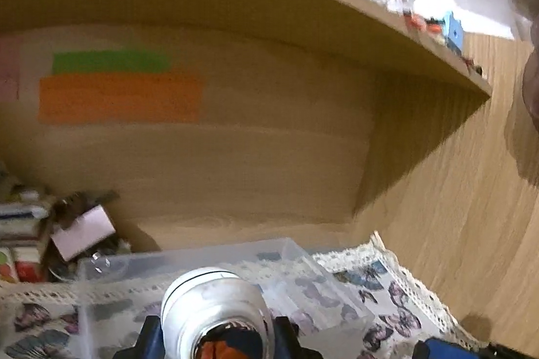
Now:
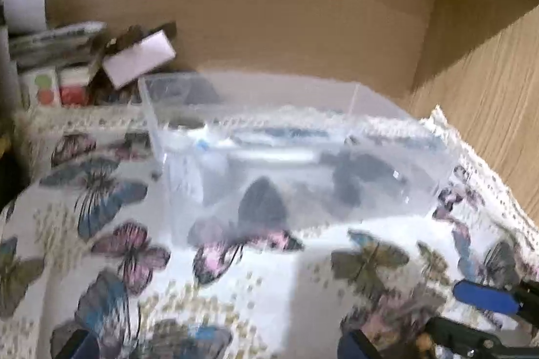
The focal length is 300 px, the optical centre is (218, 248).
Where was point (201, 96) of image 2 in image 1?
[137, 270]
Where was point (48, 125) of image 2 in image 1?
[8, 294]
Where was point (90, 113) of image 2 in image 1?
[43, 287]
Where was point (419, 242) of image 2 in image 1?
out of view
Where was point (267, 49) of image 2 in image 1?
[205, 201]
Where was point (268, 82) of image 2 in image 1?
[198, 255]
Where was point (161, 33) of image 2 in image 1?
[101, 207]
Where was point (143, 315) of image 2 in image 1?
out of view
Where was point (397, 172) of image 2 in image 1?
hidden
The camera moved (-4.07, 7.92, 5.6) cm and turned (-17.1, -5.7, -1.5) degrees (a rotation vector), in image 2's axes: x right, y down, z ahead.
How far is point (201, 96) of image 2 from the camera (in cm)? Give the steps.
In image 1: (137, 270)
Lens distortion: too large to triangulate
Depth ≈ 27.8 cm
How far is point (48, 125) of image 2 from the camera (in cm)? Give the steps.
In image 1: (8, 294)
Lens distortion: too large to triangulate
Depth ≈ 23.8 cm
